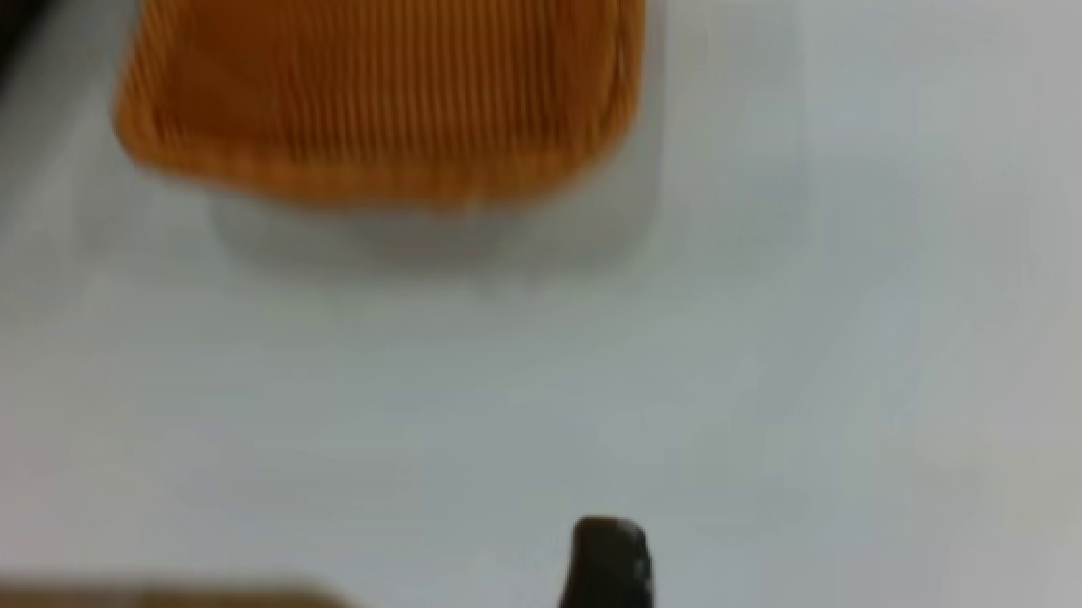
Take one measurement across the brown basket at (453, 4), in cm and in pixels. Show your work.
Physical span ≈ 18.9 cm
Endpoints: (146, 4), (643, 4)
Span in the image = 643 - 146 = 497 px
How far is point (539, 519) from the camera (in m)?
0.447
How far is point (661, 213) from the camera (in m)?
0.483
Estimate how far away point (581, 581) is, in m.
0.108
